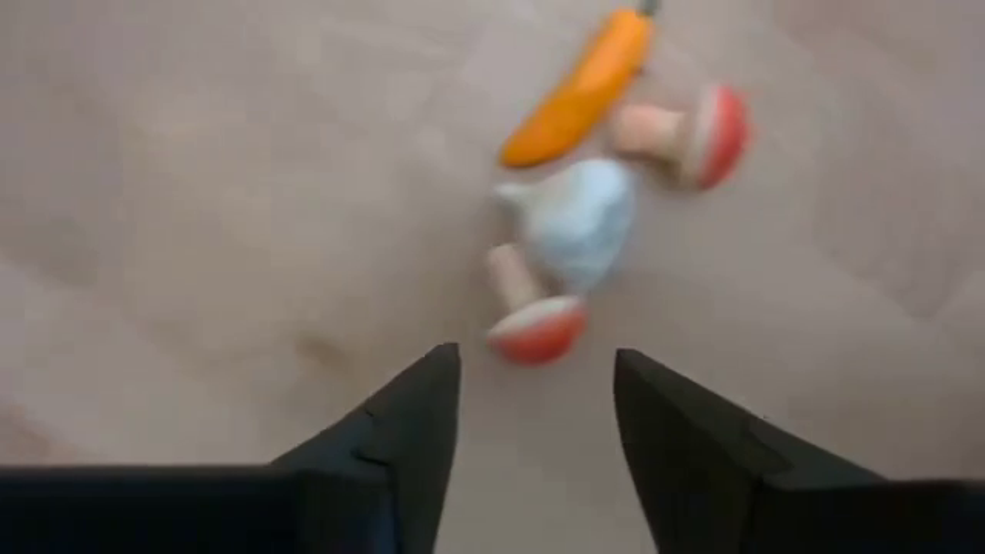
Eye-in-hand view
Q1. If the photo is cropped starting at the lower edge, would the white garlic bulb be removed before the orange carrot?
(1) yes
(2) no
A1. (1)

Q2. Tearing strips off a print of this image starting at its bottom, which of the white garlic bulb or the orange carrot is torn away first?
(1) the white garlic bulb
(2) the orange carrot
A2. (1)

